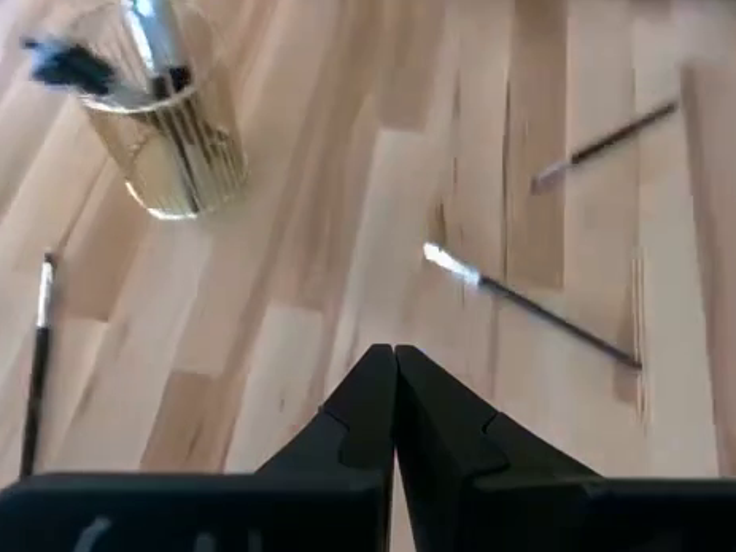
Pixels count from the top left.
<question>From where this photo was taken, how far away is pixel (23,18)? In inches, please. Round it.</question>
<answer>15</answer>
<question>From where this photo was taken, how far away is pixel (216,261)? In inches, please. Round it.</question>
<answer>12</answer>
<question>From where this photo was taken, how far away is pixel (600,431)? In inches, please. Round it.</question>
<answer>11</answer>
<question>From where this photo was taken, how far away is pixel (180,164)? In inches, please. Round it.</question>
<answer>11</answer>
<question>From where this photo was taken, how far away is pixel (56,159)? In inches, please. Round it.</question>
<answer>13</answer>
<question>From where this photo was taken, how far away is pixel (561,199)? In inches, please. Round it.</question>
<answer>13</answer>
<question>How far from the camera would you say pixel (560,387) is? In inches, please. Round it.</question>
<answer>11</answer>
